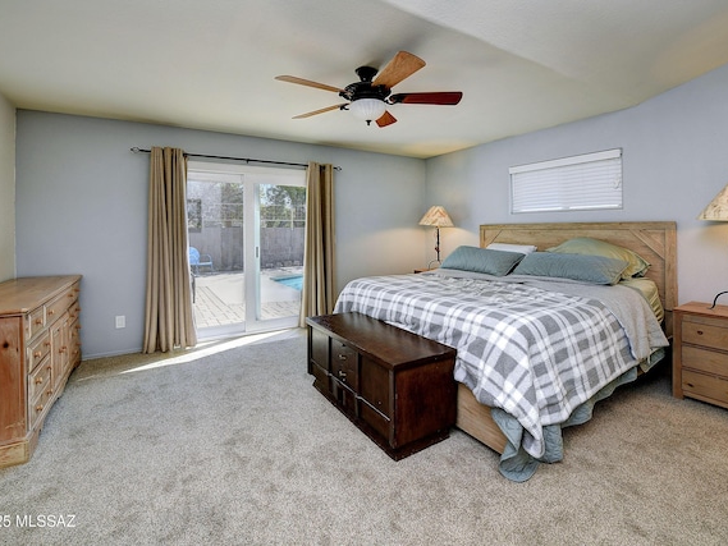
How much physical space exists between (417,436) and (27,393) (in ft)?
7.01

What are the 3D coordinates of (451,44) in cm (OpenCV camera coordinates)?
(54, -142, 233)

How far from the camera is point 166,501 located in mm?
1750

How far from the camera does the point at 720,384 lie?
2474 millimetres

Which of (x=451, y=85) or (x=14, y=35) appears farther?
(x=451, y=85)

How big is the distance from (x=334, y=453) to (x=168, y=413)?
1.28 metres

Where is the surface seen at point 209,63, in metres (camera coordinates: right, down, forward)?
(-1.05, -1.43, 2.61)

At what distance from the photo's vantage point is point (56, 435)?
2.34 meters

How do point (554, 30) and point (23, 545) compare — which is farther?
point (554, 30)

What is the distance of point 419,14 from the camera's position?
1985mm

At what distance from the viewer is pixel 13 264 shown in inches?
134

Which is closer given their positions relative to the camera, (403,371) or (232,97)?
(403,371)

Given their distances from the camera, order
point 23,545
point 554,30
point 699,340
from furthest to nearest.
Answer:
point 699,340 > point 554,30 > point 23,545

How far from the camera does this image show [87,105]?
3358 millimetres

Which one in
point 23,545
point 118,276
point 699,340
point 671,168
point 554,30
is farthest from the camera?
point 118,276

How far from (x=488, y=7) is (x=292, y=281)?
3.71 m

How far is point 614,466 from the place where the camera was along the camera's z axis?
1920 mm

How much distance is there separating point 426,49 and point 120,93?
97.1 inches

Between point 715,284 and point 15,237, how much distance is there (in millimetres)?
5943

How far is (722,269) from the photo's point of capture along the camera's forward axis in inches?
113

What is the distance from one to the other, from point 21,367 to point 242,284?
8.51 feet

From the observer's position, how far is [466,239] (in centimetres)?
516

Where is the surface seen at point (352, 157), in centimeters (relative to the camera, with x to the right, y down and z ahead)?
(-15, -158, 517)
